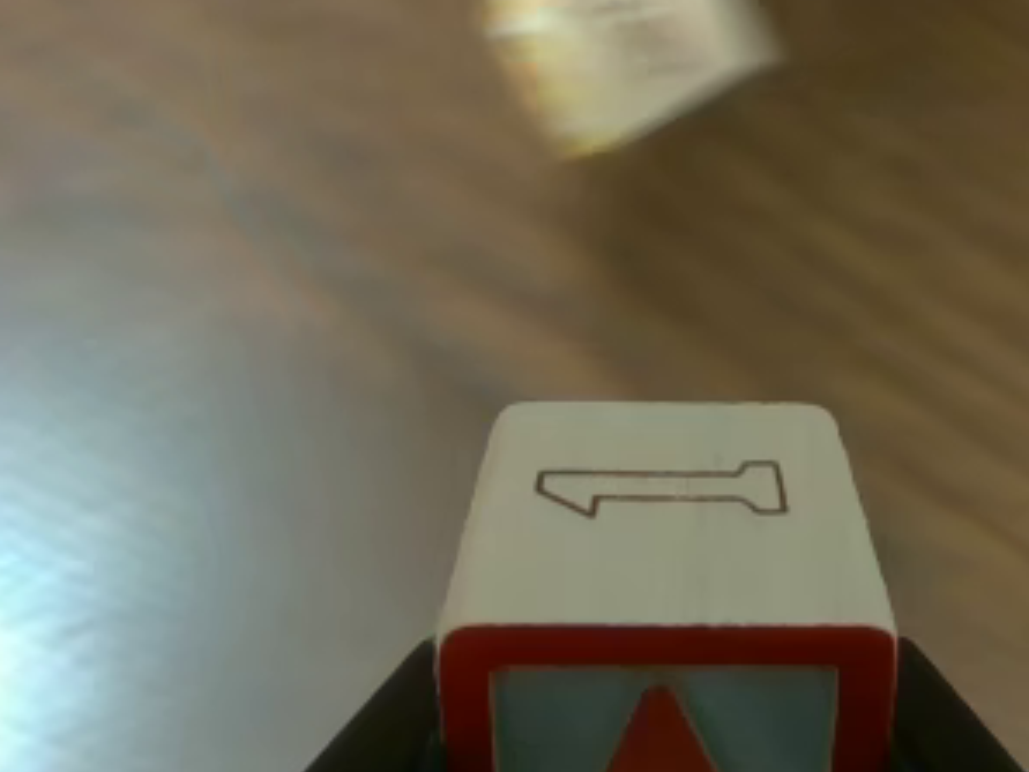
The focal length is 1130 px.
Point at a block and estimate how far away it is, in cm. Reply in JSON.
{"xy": [666, 621], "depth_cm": 7.0}
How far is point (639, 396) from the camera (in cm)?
21.4
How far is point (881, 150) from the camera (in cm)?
22.1
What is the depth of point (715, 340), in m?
0.216
